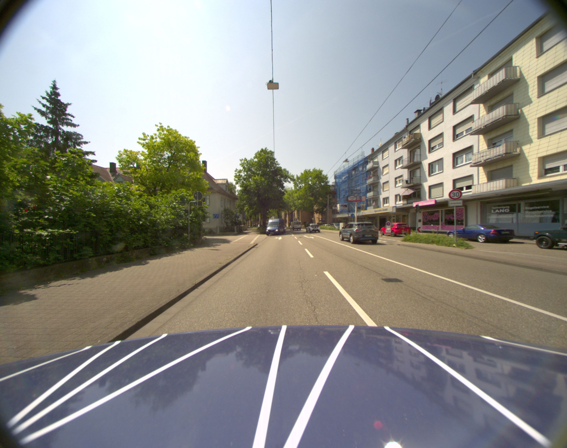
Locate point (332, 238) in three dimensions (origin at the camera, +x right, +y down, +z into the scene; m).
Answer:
(5.03, 1.29, 21.02)

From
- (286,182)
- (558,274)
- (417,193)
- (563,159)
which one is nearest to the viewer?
(558,274)

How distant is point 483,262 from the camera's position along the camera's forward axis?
7.79 meters

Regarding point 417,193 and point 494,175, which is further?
point 417,193

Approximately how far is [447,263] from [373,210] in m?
29.5

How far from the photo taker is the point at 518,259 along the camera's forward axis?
8347mm

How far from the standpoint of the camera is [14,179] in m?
6.64

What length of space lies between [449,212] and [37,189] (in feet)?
119

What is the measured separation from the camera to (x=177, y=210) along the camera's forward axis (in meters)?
13.6

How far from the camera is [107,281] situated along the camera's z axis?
587 centimetres

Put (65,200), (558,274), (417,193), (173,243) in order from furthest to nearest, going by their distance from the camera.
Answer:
1. (417,193)
2. (173,243)
3. (65,200)
4. (558,274)

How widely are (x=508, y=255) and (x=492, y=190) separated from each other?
10012 mm

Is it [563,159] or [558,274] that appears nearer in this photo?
[558,274]

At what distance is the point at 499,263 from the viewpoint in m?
7.33

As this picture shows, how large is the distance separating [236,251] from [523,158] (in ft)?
71.7

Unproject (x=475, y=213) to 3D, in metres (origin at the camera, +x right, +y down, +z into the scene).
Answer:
(18.14, -1.25, 18.94)

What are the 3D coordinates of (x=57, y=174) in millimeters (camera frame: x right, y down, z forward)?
(-8176, -1859, 7157)

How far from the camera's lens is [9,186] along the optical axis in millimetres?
5137

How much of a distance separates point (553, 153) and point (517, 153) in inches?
86.2

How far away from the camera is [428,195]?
25041mm

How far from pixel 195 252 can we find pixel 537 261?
15692 mm

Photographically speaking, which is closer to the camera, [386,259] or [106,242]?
[106,242]

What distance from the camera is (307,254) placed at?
11.0 meters
